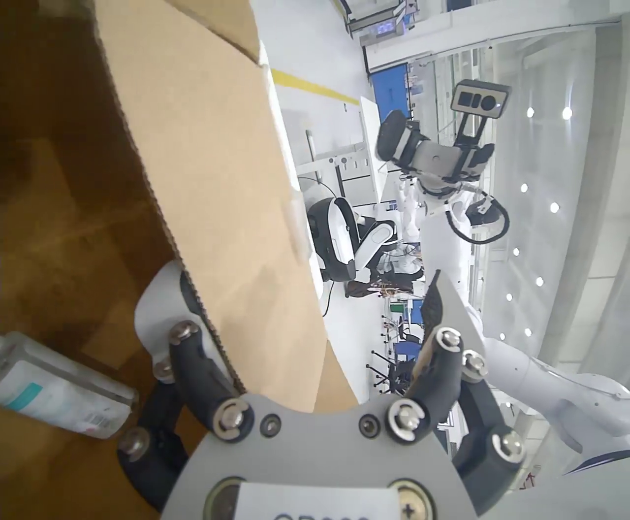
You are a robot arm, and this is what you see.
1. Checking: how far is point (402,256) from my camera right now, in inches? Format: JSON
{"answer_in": 97.3}
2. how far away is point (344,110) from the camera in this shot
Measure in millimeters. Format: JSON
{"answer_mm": 3472}
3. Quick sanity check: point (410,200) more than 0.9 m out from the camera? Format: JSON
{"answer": true}
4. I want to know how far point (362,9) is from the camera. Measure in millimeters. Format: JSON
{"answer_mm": 3990}
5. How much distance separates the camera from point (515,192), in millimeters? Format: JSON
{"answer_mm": 5927}
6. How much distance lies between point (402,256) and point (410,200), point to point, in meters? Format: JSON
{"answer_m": 0.827}
